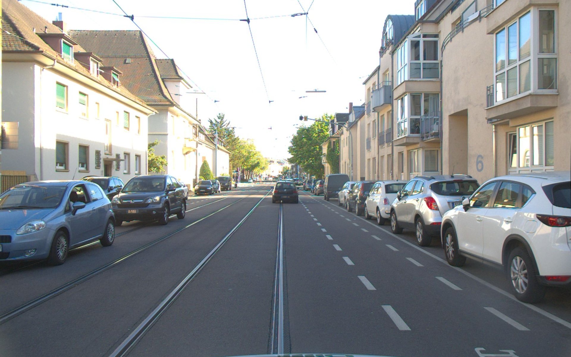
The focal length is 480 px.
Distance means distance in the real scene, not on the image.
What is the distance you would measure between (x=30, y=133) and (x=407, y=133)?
714 inches

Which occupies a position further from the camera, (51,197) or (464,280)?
(51,197)

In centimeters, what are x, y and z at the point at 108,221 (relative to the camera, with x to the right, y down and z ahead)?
(-416, 101, 1100)

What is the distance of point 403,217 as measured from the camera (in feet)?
44.2

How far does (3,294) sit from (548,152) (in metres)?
12.9

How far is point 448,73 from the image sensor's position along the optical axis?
68.3 feet

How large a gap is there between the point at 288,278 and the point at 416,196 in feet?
19.6

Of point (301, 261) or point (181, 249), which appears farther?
point (181, 249)

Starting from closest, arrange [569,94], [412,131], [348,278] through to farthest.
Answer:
[348,278], [569,94], [412,131]

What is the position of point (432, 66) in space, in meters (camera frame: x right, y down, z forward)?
(7.35, -5.39, 24.87)

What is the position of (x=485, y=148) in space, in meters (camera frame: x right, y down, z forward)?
(7.10, -0.92, 17.45)

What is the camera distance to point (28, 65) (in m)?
22.0

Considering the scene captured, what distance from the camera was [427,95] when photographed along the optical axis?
27057 mm

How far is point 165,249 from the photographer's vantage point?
10.3 m

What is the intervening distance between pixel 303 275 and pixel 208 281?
152 cm

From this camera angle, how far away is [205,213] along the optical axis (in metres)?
21.4

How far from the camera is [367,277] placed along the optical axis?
764 cm

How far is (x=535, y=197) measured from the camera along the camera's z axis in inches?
250

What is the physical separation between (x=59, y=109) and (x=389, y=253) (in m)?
20.1

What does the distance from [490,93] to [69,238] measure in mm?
13931

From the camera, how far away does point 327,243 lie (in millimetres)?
11718

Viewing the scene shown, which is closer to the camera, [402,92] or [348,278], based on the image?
[348,278]

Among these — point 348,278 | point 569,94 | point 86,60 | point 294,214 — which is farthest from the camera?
point 86,60
